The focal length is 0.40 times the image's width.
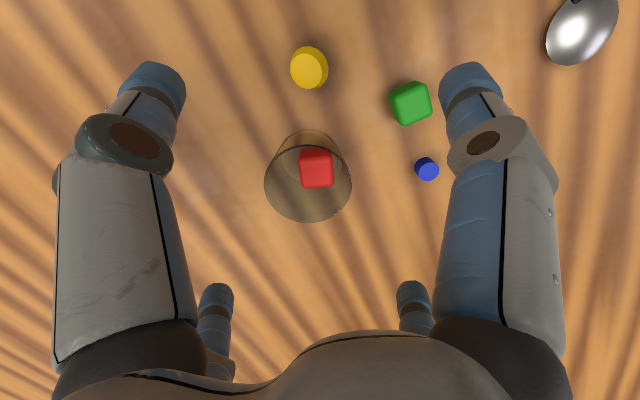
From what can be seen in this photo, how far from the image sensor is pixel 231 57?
0.22 meters

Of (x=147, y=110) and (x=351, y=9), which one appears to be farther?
(x=351, y=9)

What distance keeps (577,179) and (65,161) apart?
397 mm

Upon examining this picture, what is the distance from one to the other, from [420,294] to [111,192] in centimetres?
17.0

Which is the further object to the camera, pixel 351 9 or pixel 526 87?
pixel 526 87

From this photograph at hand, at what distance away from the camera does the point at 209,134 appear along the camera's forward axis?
254 millimetres

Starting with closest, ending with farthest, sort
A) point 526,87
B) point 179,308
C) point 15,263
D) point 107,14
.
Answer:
point 179,308, point 107,14, point 526,87, point 15,263

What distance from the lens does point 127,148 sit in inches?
2.64

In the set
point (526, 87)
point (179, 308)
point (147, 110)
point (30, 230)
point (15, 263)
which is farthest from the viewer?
point (15, 263)

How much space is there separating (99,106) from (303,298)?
0.999 ft

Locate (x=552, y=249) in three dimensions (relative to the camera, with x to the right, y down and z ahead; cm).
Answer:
(4.7, 1.0, 5.6)

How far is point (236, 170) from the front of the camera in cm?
27.3

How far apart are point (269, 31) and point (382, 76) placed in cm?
9.8

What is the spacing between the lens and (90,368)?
41 millimetres

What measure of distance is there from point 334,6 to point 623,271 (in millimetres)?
477

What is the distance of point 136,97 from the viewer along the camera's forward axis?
87 millimetres

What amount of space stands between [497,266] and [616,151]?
346mm

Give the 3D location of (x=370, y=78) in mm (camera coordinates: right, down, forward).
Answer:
(43, -104, 233)

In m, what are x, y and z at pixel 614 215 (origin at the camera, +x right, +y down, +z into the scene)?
(0.335, 0.018, 0.310)

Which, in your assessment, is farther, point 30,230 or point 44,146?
point 30,230

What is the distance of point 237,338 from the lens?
411 millimetres

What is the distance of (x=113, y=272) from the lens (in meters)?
0.05

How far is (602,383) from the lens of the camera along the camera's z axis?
50.1cm
